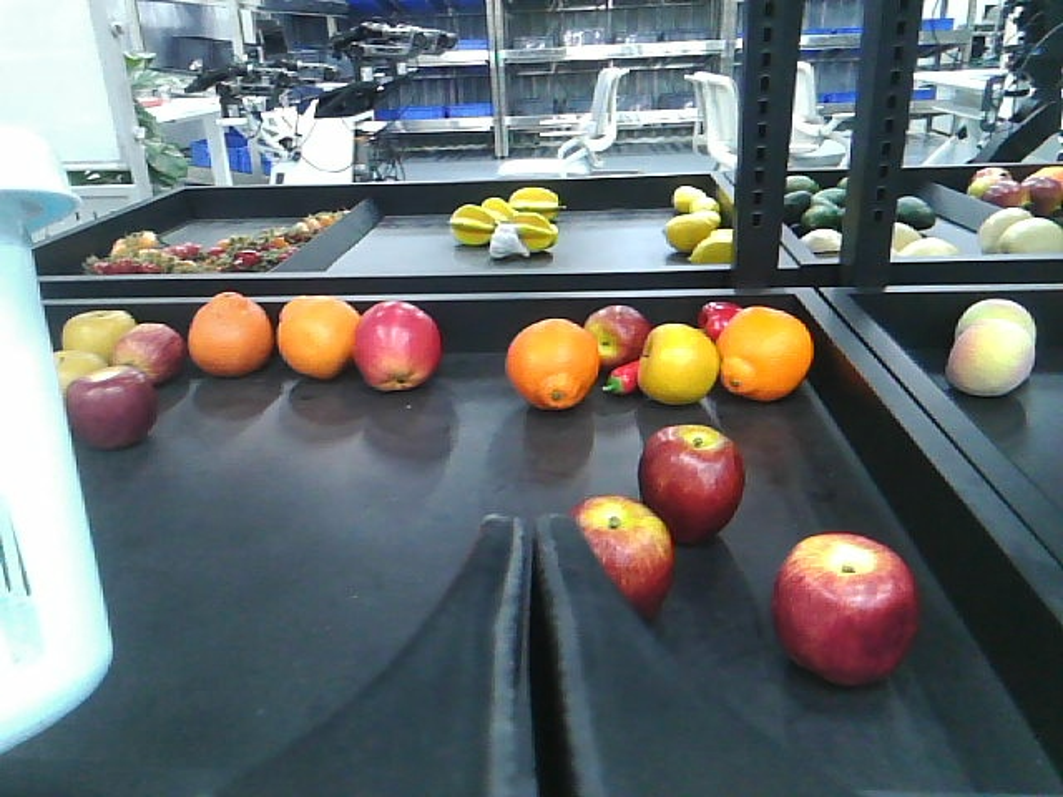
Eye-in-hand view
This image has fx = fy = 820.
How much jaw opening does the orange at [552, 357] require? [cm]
9.3
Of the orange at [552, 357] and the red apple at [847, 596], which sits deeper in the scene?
orange
